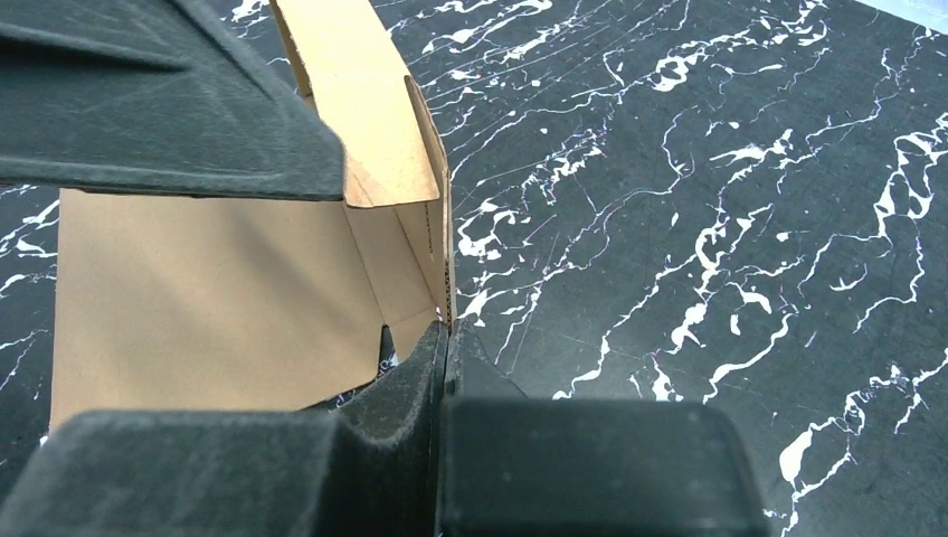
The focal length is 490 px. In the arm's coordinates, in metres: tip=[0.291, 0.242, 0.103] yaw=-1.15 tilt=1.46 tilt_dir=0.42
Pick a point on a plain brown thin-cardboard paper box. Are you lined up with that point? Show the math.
Plain brown thin-cardboard paper box: pixel (228, 297)
Spot straight below the gripper: (465, 419)
Offset right in the picture ≈ -0.127 m
Offset up in the picture ≈ 0.068 m
Picture right, in the arm's axes = (cos(yaw), sin(yaw)) = (cos(-1.15), sin(-1.15)) = (0.408, -0.913)
Picture up, in the arm's axes = (-sin(yaw), cos(yaw)) = (0.913, 0.408)
Move = offset right × picture right + offset up × picture up = -0.127 × (0.408, -0.913) + 0.068 × (0.913, 0.408) = (0.010, 0.144) m
New position = tip + move = (0.291, 0.242) + (0.010, 0.144) = (0.301, 0.386) m
Distance to move = √(0.010² + 0.144²) = 0.144 m
Lined up (within 0.02 m)? 0.144 ≥ 0.02, so no
